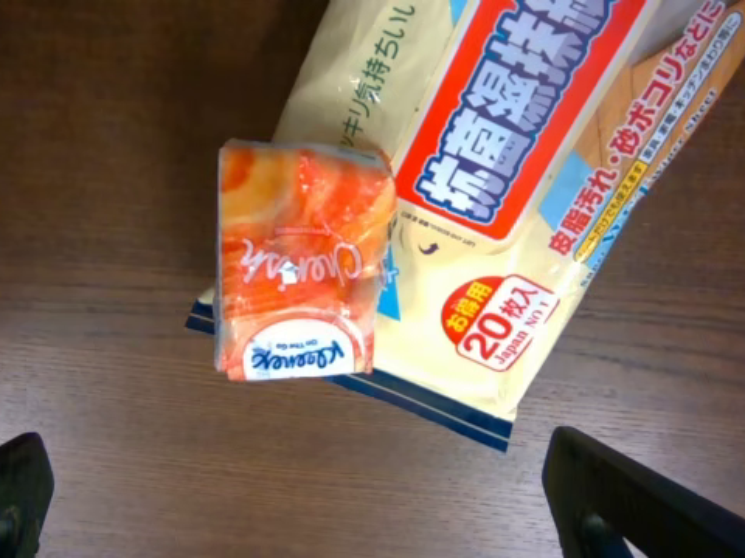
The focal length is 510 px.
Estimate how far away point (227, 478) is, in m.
0.231
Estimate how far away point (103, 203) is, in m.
0.200
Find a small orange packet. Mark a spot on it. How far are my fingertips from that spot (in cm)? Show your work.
Where the fingertips would meet: pixel (295, 457), depth: about 9.5 cm
Small orange packet: pixel (308, 194), depth: about 14.8 cm
Ahead = object depth - fingertip depth = 14.8 - 9.5 = 5.3 cm
Right of the fingertips: about 0.3 cm
Down from the fingertips: about -5.9 cm
Distance = sqrt(ahead^2 + right^2 + down^2) = sqrt(5.3^2 + 0.3^2 + (-5.9)^2) = 7.9 cm
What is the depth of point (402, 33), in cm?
15.2
